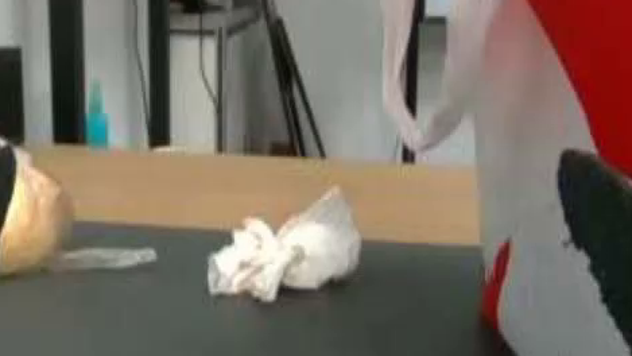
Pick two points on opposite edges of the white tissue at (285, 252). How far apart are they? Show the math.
Physical size ≈ 11.6 cm
Edge pixels: (207, 281), (355, 227)
Size in the image = sqrt((355 - 207)^2 + (281 - 227)^2) = 158 px
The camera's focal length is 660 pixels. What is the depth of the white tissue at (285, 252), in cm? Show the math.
Distance = focal length * physical size / size in the image = 660 * 11.6 / 158 = 48.5 cm
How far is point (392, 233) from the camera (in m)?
0.588
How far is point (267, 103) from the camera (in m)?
2.974
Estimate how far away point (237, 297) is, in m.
0.459
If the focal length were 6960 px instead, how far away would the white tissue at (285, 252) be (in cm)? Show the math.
Distance = focal length * physical size / size in the image = 6960 * 11.6 / 158 = 511.0 cm
